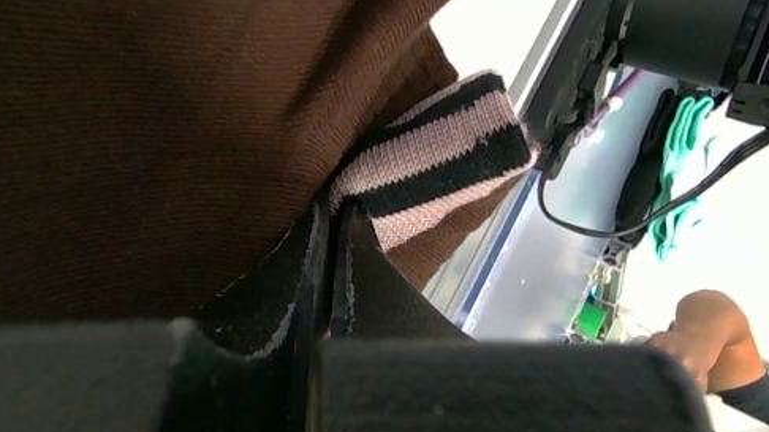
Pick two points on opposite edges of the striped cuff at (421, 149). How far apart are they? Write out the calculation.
True size ≈ 2.6 cm
Opposite edges: (401, 115), (455, 208)
Size in pixels = √((455 - 401)² + (208 - 115)²) = 108 px
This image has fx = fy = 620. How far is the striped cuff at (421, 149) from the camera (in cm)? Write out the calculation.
Distance from the camera = focal length × true size / size in pixels = 620 × 2.6 / 108 = 14.9 cm
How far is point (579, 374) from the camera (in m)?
0.03
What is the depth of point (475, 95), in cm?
14.3
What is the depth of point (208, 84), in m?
0.11
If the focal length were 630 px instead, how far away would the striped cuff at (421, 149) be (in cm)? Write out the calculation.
Distance from the camera = focal length × true size / size in pixels = 630 × 2.6 / 108 = 15.2 cm
